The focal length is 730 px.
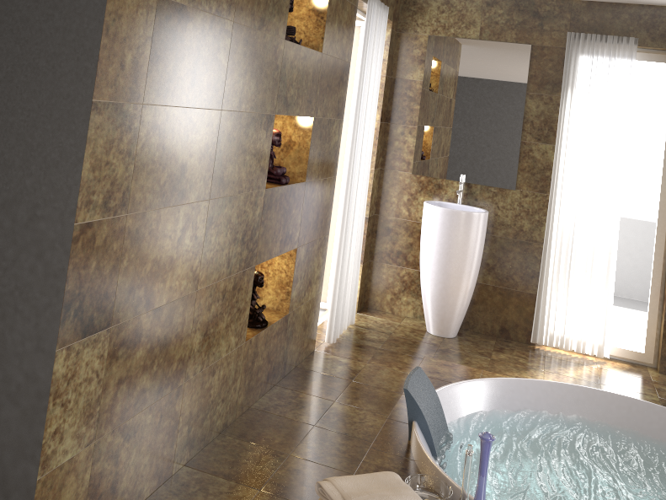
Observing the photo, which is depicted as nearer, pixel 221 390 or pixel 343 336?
pixel 221 390

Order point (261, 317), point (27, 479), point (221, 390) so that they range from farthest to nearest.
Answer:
point (261, 317), point (221, 390), point (27, 479)

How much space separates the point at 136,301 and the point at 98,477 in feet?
1.80

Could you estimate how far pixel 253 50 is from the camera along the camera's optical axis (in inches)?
119

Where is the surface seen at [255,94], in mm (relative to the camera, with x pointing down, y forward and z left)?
(-664, 3138, 339)

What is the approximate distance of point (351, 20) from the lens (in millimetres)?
4306

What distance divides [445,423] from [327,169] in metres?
1.51

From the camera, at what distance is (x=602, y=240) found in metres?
5.30

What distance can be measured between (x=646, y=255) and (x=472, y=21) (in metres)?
3.58

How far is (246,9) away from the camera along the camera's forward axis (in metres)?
2.87

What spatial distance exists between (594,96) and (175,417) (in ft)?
12.1

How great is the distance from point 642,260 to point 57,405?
22.1ft

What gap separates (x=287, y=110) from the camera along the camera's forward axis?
355cm

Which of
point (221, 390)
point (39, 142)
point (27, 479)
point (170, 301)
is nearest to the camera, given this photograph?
point (39, 142)

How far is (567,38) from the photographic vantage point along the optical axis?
16.9 feet

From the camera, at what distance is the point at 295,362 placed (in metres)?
4.45

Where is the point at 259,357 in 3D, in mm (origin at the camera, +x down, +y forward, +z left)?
(513, 3840, 365)

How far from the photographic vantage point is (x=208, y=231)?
297cm

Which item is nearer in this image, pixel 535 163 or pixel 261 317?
pixel 261 317

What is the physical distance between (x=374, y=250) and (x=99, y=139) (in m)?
3.86

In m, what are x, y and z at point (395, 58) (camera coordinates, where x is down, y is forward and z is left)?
(-1.46, 5.56, -0.50)

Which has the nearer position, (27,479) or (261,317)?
(27,479)

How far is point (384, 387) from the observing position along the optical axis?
436 centimetres
